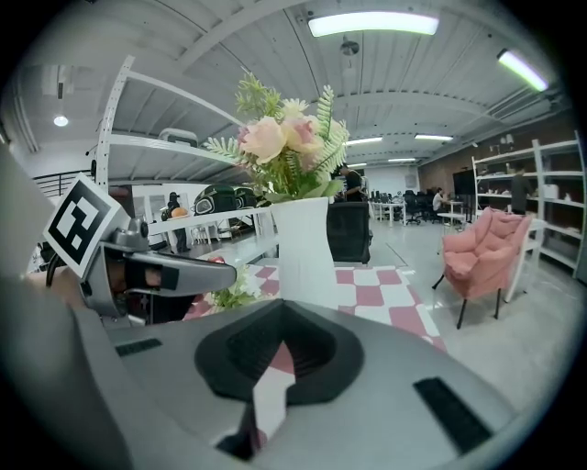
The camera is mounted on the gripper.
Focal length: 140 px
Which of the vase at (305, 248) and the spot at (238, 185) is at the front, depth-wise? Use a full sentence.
In this photo, of the vase at (305, 248) and the spot at (238, 185), the one closer to the camera is the vase at (305, 248).
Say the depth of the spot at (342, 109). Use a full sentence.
From the viewpoint of this photo, the spot at (342, 109) is 2.135 m away.
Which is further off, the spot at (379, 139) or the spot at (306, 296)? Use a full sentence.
Comparing how far the spot at (379, 139) and the spot at (306, 296) are from the camera, the farther is the spot at (379, 139).
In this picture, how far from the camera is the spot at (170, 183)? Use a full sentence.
From the viewpoint of this photo, the spot at (170, 183) is 1.009 m away.
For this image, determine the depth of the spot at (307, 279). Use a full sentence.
The photo places the spot at (307, 279) at a depth of 0.164 m.
